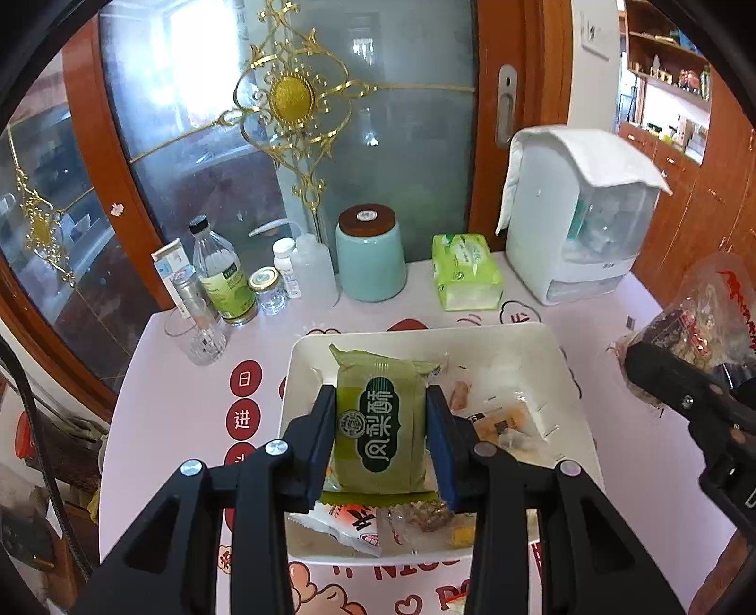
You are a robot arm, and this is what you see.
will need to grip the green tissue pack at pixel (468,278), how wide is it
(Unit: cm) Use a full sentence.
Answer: The green tissue pack at pixel (468,278) is approximately 10.5 centimeters in width.
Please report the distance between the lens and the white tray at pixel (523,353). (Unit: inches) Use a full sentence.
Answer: The white tray at pixel (523,353) is at a depth of 14.0 inches.
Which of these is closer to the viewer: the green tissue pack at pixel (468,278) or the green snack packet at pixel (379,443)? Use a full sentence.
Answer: Of the green tissue pack at pixel (468,278) and the green snack packet at pixel (379,443), the camera is closer to the green snack packet.
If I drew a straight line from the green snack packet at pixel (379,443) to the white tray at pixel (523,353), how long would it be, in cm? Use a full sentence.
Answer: A straight line from the green snack packet at pixel (379,443) to the white tray at pixel (523,353) would be 31.8 centimeters long.
